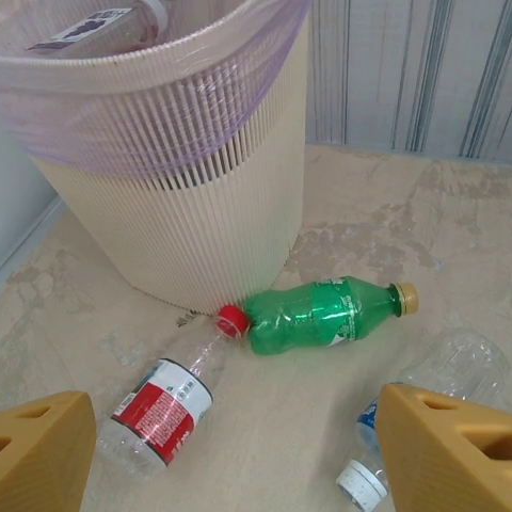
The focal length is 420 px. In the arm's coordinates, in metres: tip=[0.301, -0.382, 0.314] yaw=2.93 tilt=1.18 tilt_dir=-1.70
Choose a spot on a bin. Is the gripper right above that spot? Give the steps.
Bin: at (201, 213)
Going straight down, the gripper lands: below the picture
Gap right in the picture: about -0.047 m
Gap up in the picture: about 0.194 m
Picture right, in the arm's axes = (cos(yaw), sin(yaw)) = (cos(2.93), sin(2.93)) = (-0.978, 0.210)
Picture up, in the arm's axes = (-sin(yaw), cos(yaw)) = (-0.210, -0.978)
Move = gap right * picture right + gap up * picture up = -0.047 * (-0.978, 0.210) + 0.194 * (-0.210, -0.978) = (0.005, -0.200) m
New position = tip + move = (0.301, -0.382) + (0.005, -0.200) = (0.306, -0.582) m
Distance to move = sqrt(0.005^2 + (-0.200)^2) = 0.200 m
Lined up (within 0.02 m)? 0.200 >= 0.02, so no
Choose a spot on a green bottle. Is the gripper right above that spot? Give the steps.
Green bottle: at (323, 313)
Going straight down, the gripper lands: below the picture
Gap right in the picture: about 0.039 m
Gap up in the picture: about 0.171 m
Picture right, in the arm's axes = (cos(yaw), sin(yaw)) = (cos(2.93), sin(2.93)) = (-0.978, 0.210)
Picture up, in the arm's axes = (-sin(yaw), cos(yaw)) = (-0.210, -0.978)
Move = gap right * picture right + gap up * picture up = 0.039 * (-0.978, 0.210) + 0.171 * (-0.210, -0.978) = (-0.074, -0.159) m
New position = tip + move = (0.301, -0.382) + (-0.074, -0.159) = (0.227, -0.541) m
Distance to move = sqrt((-0.074)^2 + (-0.159)^2) = 0.175 m
Lined up (within 0.02 m)? 0.175 >= 0.02, so no
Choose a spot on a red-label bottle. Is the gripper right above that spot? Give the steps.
Red-label bottle: at (163, 400)
Going straight down, the gripper lands: below the picture
Gap right in the picture: about -0.098 m
Gap up in the picture: about 0.095 m
Picture right, in the arm's axes = (cos(yaw), sin(yaw)) = (cos(2.93), sin(2.93)) = (-0.978, 0.210)
Picture up, in the arm's axes = (-sin(yaw), cos(yaw)) = (-0.210, -0.978)
Move = gap right * picture right + gap up * picture up = -0.098 * (-0.978, 0.210) + 0.095 * (-0.210, -0.978) = (0.076, -0.113) m
New position = tip + move = (0.301, -0.382) + (0.076, -0.113) = (0.377, -0.495) m
Distance to move = sqrt(0.076^2 + (-0.113)^2) = 0.136 m
Lined up (within 0.02 m)? 0.136 >= 0.02, so no
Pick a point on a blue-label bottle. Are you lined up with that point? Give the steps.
Blue-label bottle: at (446, 373)
Going straight down, the gripper lands: below the picture
Gap right in the picture: about 0.123 m
Gap up in the picture: about 0.104 m
Picture right, in the arm's axes = (cos(yaw), sin(yaw)) = (cos(2.93), sin(2.93)) = (-0.978, 0.210)
Picture up, in the arm's axes = (-sin(yaw), cos(yaw)) = (-0.210, -0.978)
Move = gap right * picture right + gap up * picture up = 0.123 * (-0.978, 0.210) + 0.104 * (-0.210, -0.978) = (-0.142, -0.076) m
New position = tip + move = (0.301, -0.382) + (-0.142, -0.076) = (0.159, -0.458) m
Distance to move = sqrt((-0.142)^2 + (-0.076)^2) = 0.161 m
Lined up (within 0.02 m)? 0.161 >= 0.02, so no
